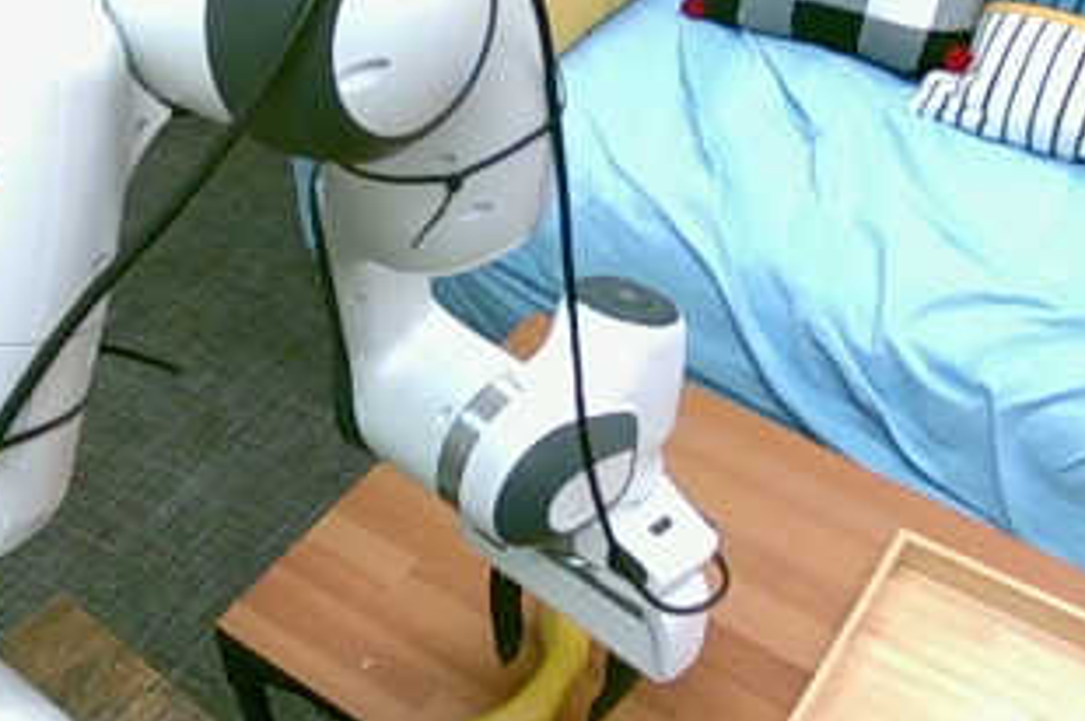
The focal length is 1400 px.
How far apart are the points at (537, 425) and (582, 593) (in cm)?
20.8
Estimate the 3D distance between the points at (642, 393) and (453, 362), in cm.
11.5
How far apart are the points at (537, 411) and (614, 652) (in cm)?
24.8
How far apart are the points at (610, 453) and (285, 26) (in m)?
0.42
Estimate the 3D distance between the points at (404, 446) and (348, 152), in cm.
37.7
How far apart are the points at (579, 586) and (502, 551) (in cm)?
7.2
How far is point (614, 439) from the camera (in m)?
0.80
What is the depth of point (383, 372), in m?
0.82
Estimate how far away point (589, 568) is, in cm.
94.3
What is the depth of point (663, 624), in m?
0.90
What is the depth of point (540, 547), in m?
0.97
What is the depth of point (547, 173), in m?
0.62
